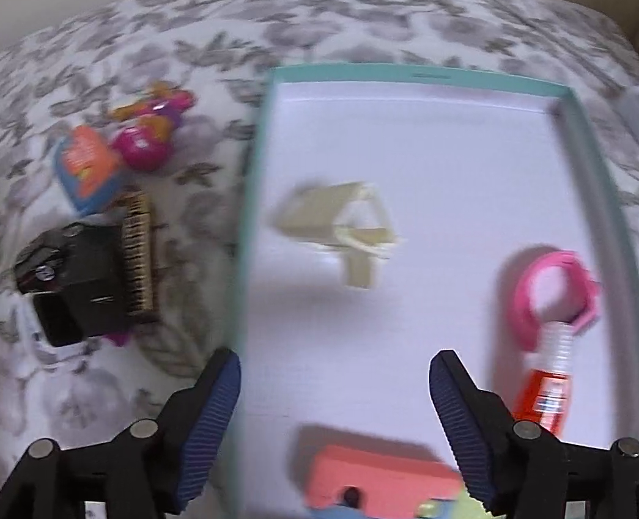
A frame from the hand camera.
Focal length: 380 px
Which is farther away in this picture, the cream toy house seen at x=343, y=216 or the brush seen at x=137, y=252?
The brush
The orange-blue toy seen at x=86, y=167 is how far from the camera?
Approximately 201 millimeters
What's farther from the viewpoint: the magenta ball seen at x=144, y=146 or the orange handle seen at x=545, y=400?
The magenta ball
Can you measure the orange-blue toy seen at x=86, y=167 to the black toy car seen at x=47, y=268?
Approximately 72 millimeters
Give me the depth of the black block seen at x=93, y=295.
Approximately 171 millimeters
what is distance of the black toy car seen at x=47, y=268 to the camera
Approximately 203 millimeters
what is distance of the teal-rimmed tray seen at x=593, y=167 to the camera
Approximately 207 millimeters
